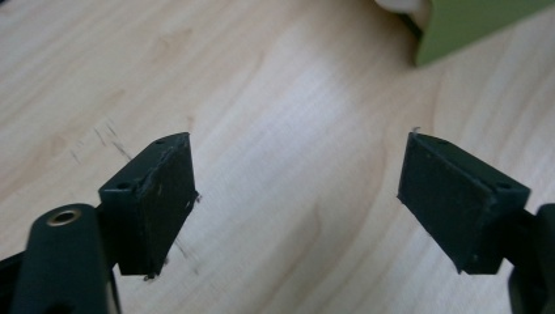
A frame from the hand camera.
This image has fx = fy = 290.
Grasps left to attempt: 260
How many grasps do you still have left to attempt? 260 grasps
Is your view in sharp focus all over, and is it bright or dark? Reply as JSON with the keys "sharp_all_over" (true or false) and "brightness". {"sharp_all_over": false, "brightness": "bright"}
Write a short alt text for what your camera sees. A robot gripper's dark fingers hang open over a pale wooden surface, with a green object at the top right edge.
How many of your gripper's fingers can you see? Two
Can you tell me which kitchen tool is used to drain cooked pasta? A colander
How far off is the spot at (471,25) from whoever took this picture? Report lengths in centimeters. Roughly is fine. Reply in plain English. About 16 centimeters from the camera.
